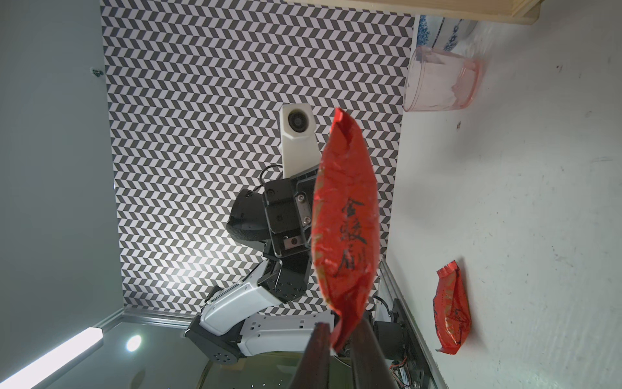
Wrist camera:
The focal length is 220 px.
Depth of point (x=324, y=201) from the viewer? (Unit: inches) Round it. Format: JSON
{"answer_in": 3}
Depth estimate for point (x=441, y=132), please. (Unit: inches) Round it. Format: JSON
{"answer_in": 13}
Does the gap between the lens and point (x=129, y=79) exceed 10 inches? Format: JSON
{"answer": true}
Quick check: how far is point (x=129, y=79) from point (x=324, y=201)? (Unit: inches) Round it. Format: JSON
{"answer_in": 35}
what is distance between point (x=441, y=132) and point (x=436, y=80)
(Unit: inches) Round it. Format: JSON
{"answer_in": 4}
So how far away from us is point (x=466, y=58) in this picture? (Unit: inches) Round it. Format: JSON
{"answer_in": 10}
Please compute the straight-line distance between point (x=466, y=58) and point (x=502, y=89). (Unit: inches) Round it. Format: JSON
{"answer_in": 3}
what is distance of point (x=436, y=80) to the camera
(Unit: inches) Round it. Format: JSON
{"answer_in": 10}
